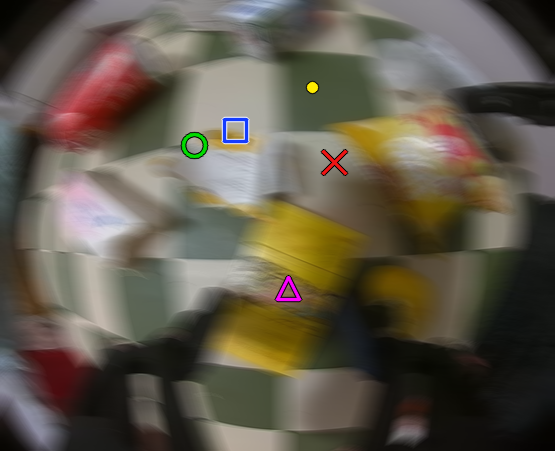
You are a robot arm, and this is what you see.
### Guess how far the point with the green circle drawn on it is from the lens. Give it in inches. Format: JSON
{"answer_in": 4.7}

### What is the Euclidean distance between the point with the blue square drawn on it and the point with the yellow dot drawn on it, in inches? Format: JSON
{"answer_in": 2.5}

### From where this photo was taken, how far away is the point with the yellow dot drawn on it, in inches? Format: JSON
{"answer_in": 4.8}

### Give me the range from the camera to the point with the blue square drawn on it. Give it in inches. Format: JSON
{"answer_in": 5.1}

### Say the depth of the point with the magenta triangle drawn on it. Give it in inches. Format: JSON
{"answer_in": 4.3}

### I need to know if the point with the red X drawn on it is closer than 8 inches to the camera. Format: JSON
{"answer": true}

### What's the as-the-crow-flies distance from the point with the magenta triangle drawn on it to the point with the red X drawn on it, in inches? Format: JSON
{"answer_in": 3.2}

